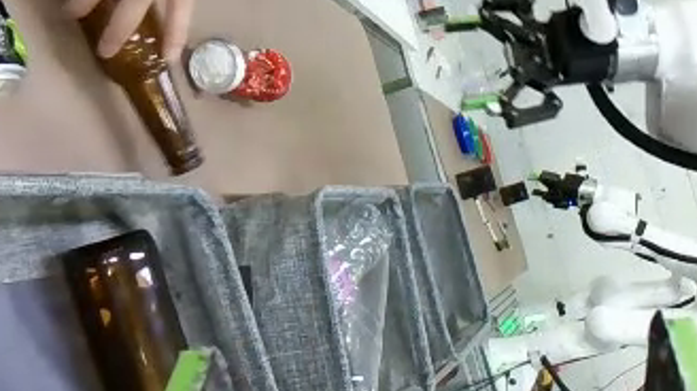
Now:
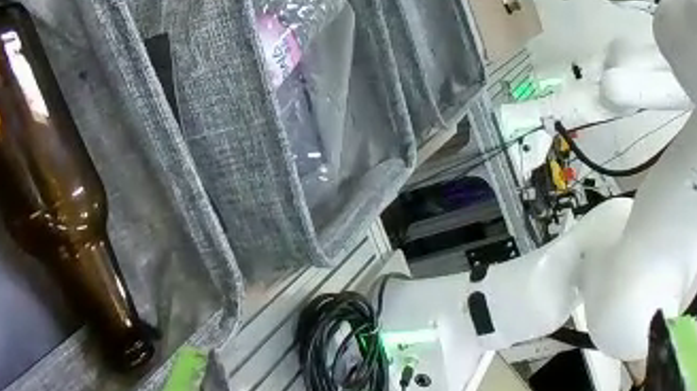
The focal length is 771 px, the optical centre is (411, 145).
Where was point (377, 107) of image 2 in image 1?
[400, 339]
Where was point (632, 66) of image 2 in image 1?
[615, 304]
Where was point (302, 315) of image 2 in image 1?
out of view
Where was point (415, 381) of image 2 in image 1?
out of view
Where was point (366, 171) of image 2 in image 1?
out of view
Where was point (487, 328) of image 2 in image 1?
out of view
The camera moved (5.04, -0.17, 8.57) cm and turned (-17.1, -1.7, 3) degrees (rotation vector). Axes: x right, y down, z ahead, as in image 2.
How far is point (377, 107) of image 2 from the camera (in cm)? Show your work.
Same point in image 1: (400, 339)
Lens distortion: small
Without the rotation = (400, 339) rotated by (17.1, 1.7, -3) degrees = (427, 105)
Shift in x = 427 - 377 = 50 px
Pixels from centre = 427 - 411 = 16 px
Depth = (focal length × move right - pixels from centre × move ahead) / shift = (771 × 5.04 - 16 × 8.57) / 50 = (3885.84 - 137.12) / 50 = 3748.72 / 50 = 75.0 cm
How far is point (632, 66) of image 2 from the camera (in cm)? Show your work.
Same point in image 1: (615, 304)
Lens distortion: too large to triangulate
Depth by eye ≈ 211.3 cm
